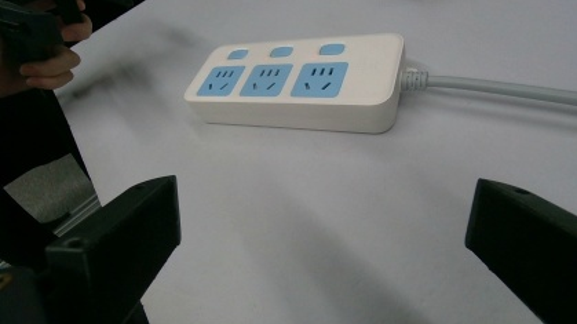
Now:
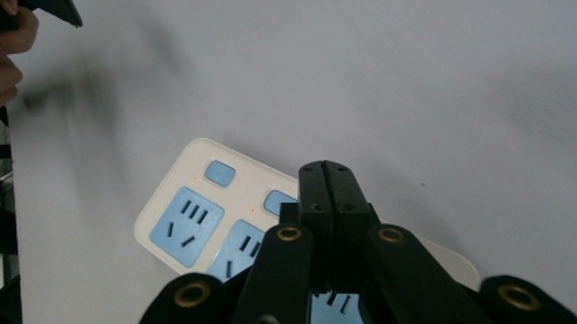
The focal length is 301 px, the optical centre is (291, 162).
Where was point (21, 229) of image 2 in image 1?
[85, 157]
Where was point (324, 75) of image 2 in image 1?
[295, 16]
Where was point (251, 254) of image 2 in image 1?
[267, 75]
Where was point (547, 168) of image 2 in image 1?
[436, 10]
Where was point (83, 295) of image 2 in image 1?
[144, 170]
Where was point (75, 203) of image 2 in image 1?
[127, 129]
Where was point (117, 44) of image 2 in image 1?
[143, 46]
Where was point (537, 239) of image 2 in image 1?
[439, 38]
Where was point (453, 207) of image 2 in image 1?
hidden
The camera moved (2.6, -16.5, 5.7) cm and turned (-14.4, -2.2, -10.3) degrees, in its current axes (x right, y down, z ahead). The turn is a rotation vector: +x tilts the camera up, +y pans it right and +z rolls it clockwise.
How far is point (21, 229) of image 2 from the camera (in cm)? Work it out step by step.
In image 1: (85, 157)
Lens distortion: small
Without the rotation = (85, 157) rotated by (14.4, 2.2, 10.3) degrees = (103, 43)
Parallax in y = 43 − 229 = -186 px
Pixels from centre = 43 − 162 = -119 px
Depth = (focal length × move down − pixels from centre × move ahead) / parallax = (301 × (-16.5) − (-119) × 5.7) / (-186) = (-4966.5 − (-678.3)) / (-186) = -4288.2 / (-186) = 23.1 cm
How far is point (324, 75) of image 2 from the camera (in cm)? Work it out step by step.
In image 1: (295, 16)
Lens distortion: small
Without the rotation = (295, 16) rotated by (14.4, 2.2, 10.3) degrees = (347, -88)
Parallax in y = -88 − 75 = -163 px
Pixels from centre = -88 − 162 = -250 px
Depth = (focal length × move down − pixels from centre × move ahead) / parallax = (301 × (-16.5) − (-250) × 5.7) / (-163) = (-4966.5 − (-1425)) / (-163) = -3541.5 / (-163) = 21.7 cm
